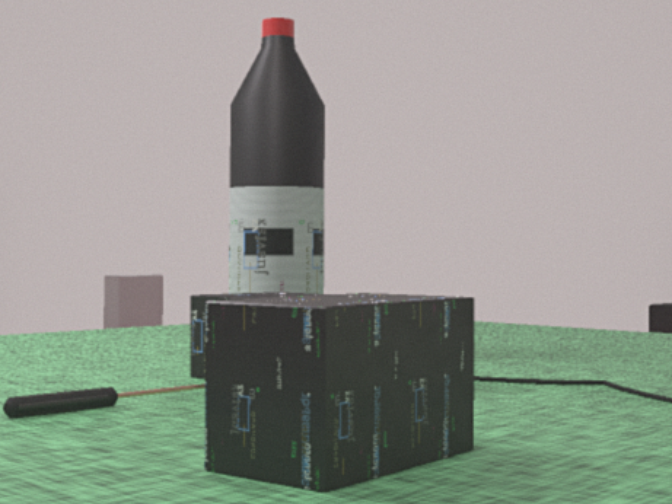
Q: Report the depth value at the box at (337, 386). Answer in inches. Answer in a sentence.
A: The box at (337, 386) lies at roughly 18 inches from the camera.
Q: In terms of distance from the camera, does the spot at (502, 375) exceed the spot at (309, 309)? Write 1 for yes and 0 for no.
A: 1
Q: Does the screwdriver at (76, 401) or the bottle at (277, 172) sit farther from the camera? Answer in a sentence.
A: From the camera's viewpoint, the farther of the screwdriver at (76, 401) and the bottle at (277, 172) is the bottle.
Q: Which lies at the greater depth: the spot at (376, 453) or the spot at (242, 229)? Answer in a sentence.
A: Checking the spot at (376, 453) against the spot at (242, 229), the farther from the camera turns out to be the spot at (242, 229).
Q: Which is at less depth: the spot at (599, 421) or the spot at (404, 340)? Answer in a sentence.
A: The spot at (599, 421) and the spot at (404, 340) differ in depth, and the closer of them is the spot at (404, 340).
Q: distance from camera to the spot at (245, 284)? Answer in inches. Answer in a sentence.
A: The spot at (245, 284) has a depth from the camera of 38 inches.
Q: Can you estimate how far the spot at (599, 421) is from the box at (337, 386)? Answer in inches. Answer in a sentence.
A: The real-world distance between the box at (337, 386) and the spot at (599, 421) is approximately 10 inches.
